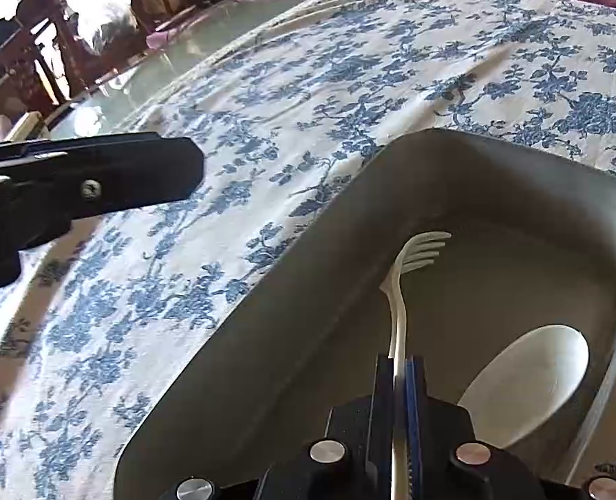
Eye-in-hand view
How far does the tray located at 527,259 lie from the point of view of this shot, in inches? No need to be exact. It's about 7 in away.
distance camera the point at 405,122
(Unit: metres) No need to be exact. 0.29 m.
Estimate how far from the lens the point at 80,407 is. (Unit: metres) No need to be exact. Depth: 0.22 m.
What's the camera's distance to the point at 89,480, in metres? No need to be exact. Approximately 0.18 m.
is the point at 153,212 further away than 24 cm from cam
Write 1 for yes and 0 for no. 1
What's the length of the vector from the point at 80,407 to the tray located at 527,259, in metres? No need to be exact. I'd say 0.26 m.
